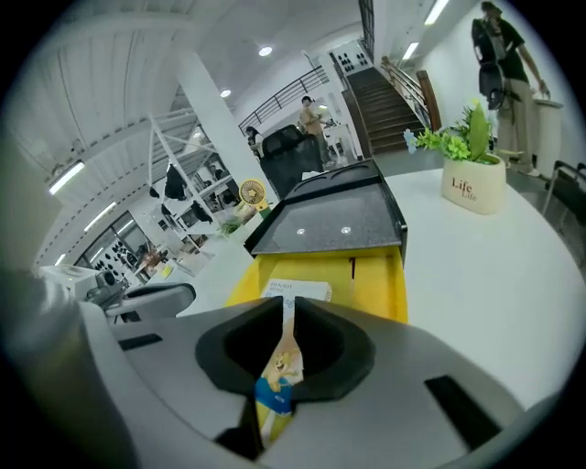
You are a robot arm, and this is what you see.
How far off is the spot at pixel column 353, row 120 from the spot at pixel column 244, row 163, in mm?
2083 millimeters
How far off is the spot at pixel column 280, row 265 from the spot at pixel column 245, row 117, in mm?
8599 millimeters
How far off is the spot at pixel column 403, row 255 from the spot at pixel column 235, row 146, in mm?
1580 millimeters
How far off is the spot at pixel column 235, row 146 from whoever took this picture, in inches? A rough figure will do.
48 inches
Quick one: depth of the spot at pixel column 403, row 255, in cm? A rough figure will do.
11 centimeters
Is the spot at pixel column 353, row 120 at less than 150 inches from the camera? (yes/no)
yes
